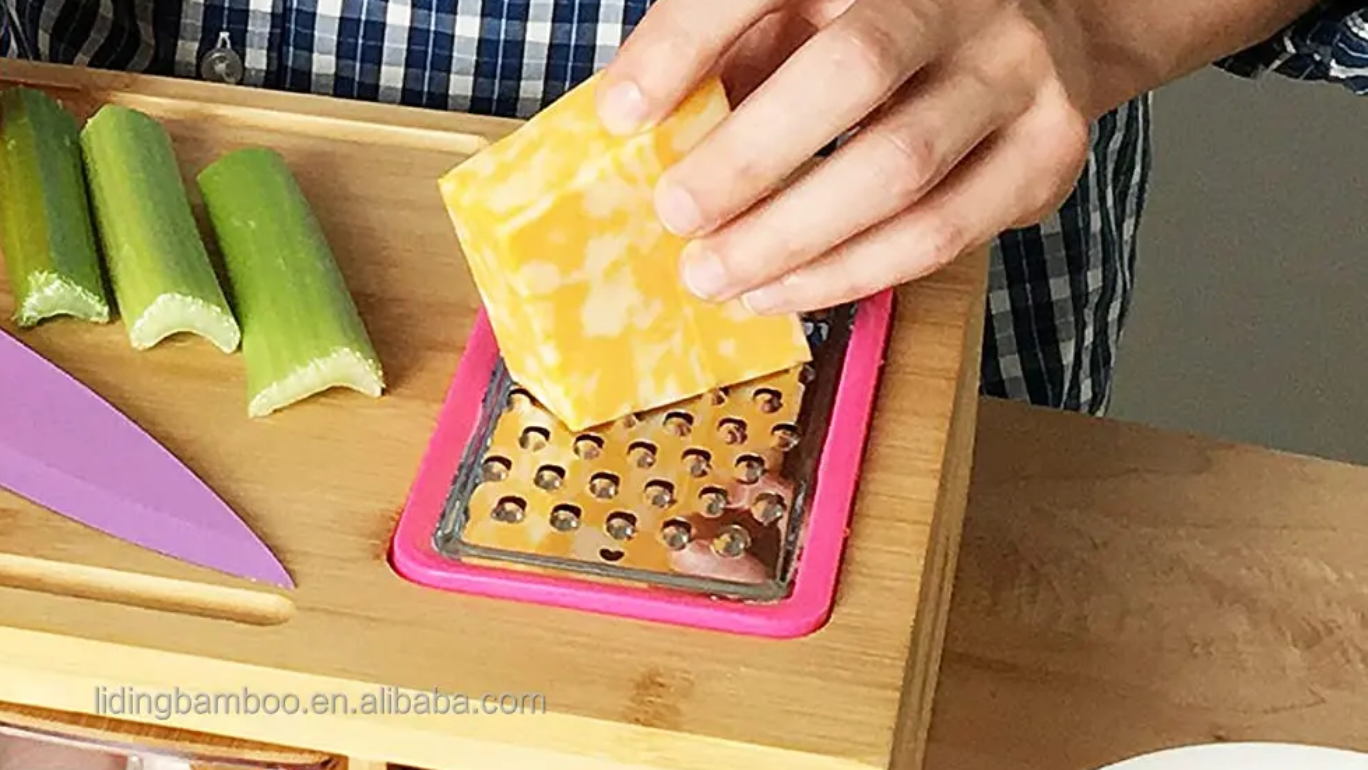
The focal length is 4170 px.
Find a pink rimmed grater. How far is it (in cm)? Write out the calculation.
Position in the image: (651, 492)
Edges: (396, 530), (861, 463)
Apparent size = sqrt((861 - 396)^2 + (530 - 463)^2) = 470 px
Real size: about 11.0 cm
Distance = focal length * real size / apparent size = 4170 * 11.0 / 470 = 97.6 cm
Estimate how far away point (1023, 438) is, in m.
1.176
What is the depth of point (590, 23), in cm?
121.5
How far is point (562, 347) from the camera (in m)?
0.986
